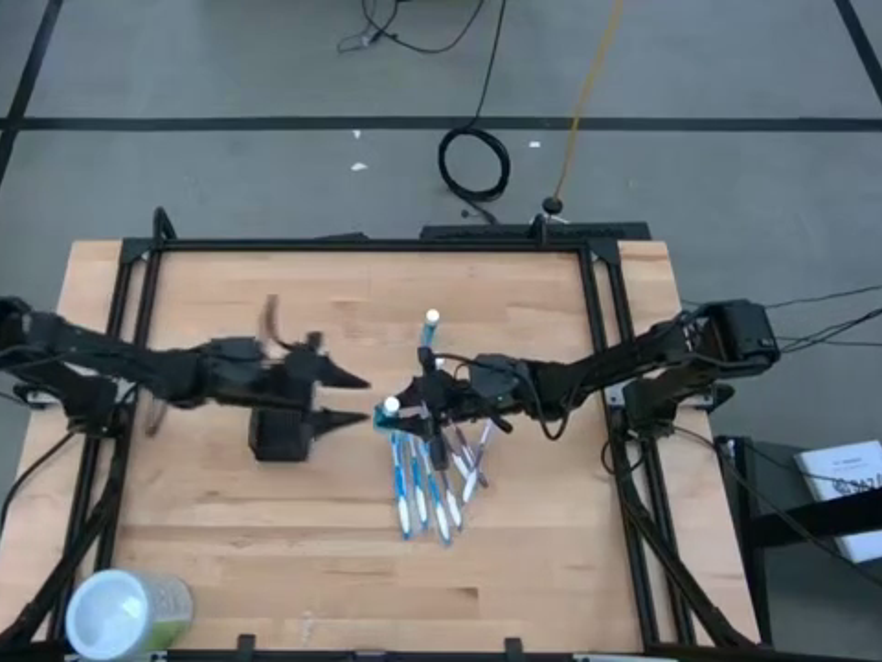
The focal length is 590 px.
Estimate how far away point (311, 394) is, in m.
0.813
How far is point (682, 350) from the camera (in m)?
0.680
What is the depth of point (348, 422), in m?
0.801
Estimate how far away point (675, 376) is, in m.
0.813
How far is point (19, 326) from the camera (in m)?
0.731
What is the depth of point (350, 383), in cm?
84.1
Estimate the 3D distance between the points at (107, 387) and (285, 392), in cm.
33.4
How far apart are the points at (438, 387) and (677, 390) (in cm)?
33.6
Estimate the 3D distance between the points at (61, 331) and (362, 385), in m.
0.394
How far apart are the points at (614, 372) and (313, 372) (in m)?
0.381
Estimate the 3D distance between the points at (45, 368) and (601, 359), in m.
0.739
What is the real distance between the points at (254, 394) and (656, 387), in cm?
58.5
